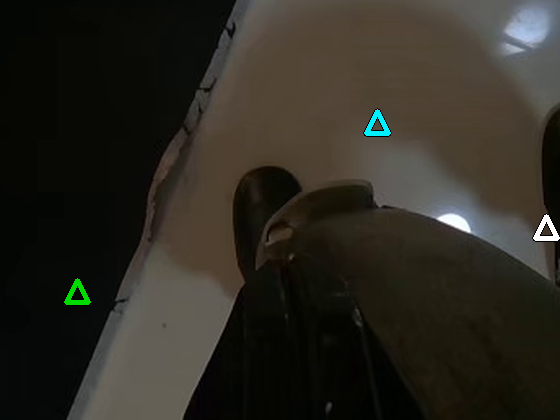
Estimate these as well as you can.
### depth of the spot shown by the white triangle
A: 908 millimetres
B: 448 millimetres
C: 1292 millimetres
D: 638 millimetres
D: 638 millimetres

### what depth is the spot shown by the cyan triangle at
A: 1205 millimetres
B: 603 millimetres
B: 603 millimetres

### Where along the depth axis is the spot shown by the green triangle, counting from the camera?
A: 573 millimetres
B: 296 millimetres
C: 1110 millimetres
A: 573 millimetres

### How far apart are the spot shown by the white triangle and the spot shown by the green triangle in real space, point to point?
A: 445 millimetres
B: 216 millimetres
A: 445 millimetres

